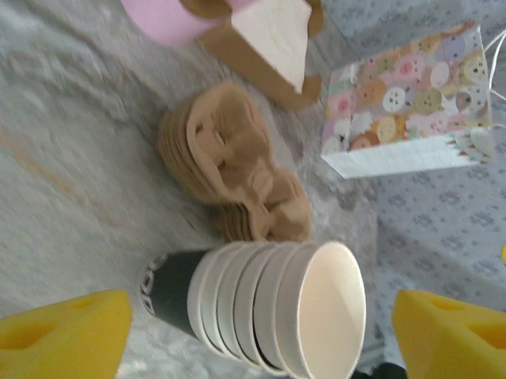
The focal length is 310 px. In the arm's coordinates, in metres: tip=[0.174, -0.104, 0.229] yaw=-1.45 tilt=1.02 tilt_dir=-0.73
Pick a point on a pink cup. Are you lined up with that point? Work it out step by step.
Pink cup: at (164, 20)
Where the gripper would land if lowered vertically: (36, 264)
Error right in the image ≈ 0.076 m
Error up in the image ≈ 0.234 m
Image right, in the arm's axes = (cos(yaw), sin(yaw)) = (cos(-1.45), sin(-1.45)) = (0.121, -0.993)
Image up, in the arm's axes = (-sin(yaw), cos(yaw)) = (0.993, 0.121)
Move = error right × image right + error up × image up = 0.076 × (0.121, -0.993) + 0.234 × (0.993, 0.121) = (0.242, -0.047) m
New position = tip + move = (0.174, -0.104) + (0.242, -0.047) = (0.416, -0.151) m
Length of the move = √(0.242² + (-0.047)²) = 0.247 m
Lined up (within 0.02 m)? 0.247 ≥ 0.02, so no
